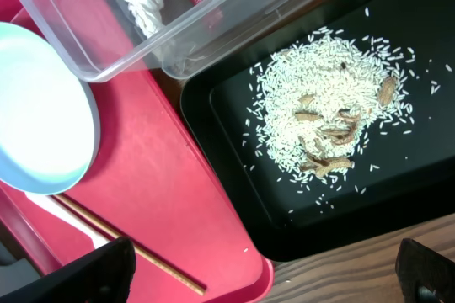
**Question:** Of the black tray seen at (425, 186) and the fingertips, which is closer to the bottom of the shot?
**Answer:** the fingertips

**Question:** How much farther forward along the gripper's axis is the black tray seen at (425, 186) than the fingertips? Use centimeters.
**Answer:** 14 cm

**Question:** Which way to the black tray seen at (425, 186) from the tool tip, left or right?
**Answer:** right

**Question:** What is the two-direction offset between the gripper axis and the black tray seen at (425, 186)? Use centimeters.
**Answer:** right 14 cm, then down 6 cm

